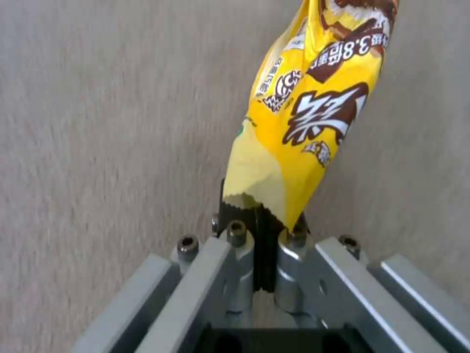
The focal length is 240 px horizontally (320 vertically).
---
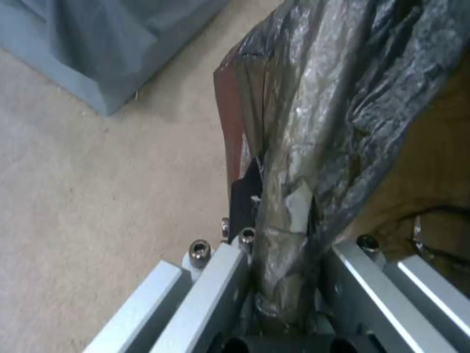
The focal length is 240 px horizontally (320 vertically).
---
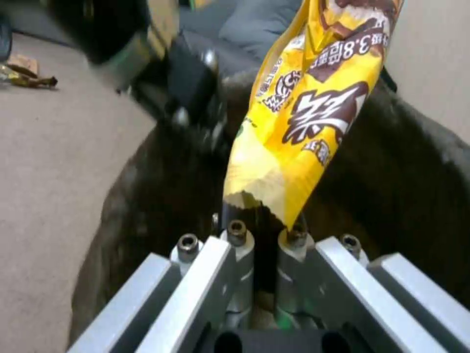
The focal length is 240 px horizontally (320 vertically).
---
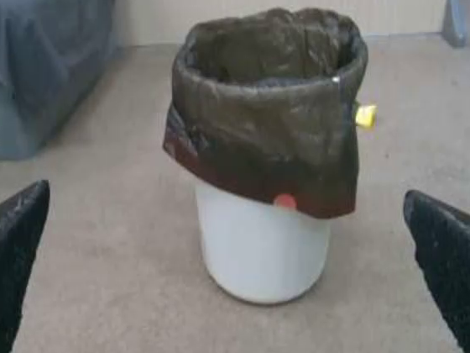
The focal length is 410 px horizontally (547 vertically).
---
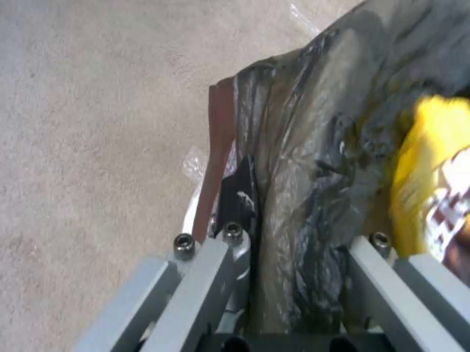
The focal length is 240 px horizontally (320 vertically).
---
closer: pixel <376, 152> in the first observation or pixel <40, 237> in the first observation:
pixel <40, 237> in the first observation
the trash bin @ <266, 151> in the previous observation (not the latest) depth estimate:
49.8 cm
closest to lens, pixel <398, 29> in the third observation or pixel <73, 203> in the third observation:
pixel <73, 203> in the third observation
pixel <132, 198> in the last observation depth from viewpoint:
36.3 cm
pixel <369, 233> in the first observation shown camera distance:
15.9 cm
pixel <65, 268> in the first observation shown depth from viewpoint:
14.2 cm
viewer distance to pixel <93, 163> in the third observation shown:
63.9 cm
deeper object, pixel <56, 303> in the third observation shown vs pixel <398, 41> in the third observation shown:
pixel <398, 41> in the third observation shown
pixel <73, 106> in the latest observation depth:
37.6 cm
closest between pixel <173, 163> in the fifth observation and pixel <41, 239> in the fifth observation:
pixel <41, 239> in the fifth observation
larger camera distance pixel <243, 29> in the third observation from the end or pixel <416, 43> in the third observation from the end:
pixel <243, 29> in the third observation from the end
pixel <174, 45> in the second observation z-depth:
66.7 cm
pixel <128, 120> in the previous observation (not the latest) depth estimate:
110.6 cm
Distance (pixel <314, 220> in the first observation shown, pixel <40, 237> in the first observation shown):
17.4 cm
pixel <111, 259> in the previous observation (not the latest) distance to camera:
67.8 cm
